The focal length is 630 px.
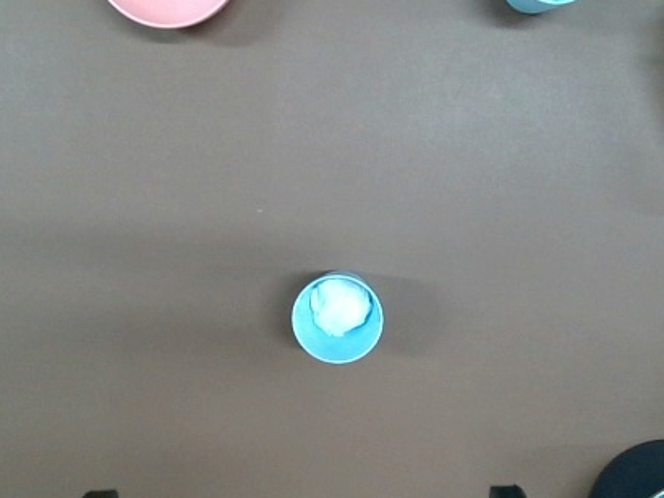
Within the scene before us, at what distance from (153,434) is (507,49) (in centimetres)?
50.9

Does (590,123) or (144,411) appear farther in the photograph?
(144,411)

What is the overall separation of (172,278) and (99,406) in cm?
15.8

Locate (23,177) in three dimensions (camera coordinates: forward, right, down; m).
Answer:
(0.609, -0.296, -0.069)

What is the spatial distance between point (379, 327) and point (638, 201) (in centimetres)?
26.7

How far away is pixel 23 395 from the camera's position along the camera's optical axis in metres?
0.644

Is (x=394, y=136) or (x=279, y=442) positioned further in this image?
(x=279, y=442)

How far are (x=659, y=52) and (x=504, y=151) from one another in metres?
0.160

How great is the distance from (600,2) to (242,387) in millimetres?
489

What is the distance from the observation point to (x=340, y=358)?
0.550 meters

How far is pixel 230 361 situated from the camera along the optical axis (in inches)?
24.52

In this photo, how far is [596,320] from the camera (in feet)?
1.935

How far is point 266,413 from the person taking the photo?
2.062 feet

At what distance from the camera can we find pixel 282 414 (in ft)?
2.059

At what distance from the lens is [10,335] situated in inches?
25.02

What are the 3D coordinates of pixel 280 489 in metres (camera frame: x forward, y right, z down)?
(0.640, -0.052, 0.248)

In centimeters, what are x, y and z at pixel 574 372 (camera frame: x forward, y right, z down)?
(59.9, 23.6, 12.1)

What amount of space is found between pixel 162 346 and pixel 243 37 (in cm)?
30.7

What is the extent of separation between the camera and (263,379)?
2.046ft

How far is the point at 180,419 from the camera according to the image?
63.6 centimetres

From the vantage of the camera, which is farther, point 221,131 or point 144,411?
point 144,411
